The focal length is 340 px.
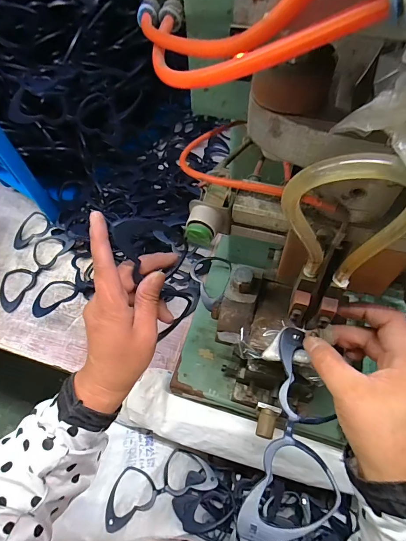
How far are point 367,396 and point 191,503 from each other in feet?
1.15

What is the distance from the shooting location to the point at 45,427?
0.920ft

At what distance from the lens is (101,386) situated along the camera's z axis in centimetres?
28.0

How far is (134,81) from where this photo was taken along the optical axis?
52.3cm

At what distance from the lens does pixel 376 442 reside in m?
0.21

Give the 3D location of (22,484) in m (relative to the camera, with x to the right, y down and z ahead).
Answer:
(-0.144, 0.170, 0.263)

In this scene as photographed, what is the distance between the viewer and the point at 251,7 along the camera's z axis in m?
0.11

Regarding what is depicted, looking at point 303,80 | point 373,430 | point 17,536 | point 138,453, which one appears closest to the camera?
point 303,80

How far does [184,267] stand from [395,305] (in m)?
0.28

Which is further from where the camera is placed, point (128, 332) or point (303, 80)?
point (128, 332)

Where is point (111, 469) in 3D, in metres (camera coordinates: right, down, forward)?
(-0.128, 0.278, 0.466)

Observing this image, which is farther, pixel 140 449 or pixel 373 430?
pixel 140 449

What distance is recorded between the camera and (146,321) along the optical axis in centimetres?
28.3

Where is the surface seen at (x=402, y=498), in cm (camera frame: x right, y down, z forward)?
(12.3, 14.1, 20.9)

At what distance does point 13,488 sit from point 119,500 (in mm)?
220

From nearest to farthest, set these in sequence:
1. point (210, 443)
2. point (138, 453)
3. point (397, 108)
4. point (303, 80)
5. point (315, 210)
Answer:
1. point (397, 108)
2. point (303, 80)
3. point (315, 210)
4. point (210, 443)
5. point (138, 453)

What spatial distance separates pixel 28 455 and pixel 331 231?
11.32 inches

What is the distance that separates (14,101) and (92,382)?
383 mm

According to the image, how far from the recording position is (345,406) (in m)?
0.23

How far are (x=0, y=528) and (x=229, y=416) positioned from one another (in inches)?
10.22

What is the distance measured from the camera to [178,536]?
0.44m

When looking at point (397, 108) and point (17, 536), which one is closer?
point (397, 108)

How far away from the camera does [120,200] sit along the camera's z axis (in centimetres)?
54.1
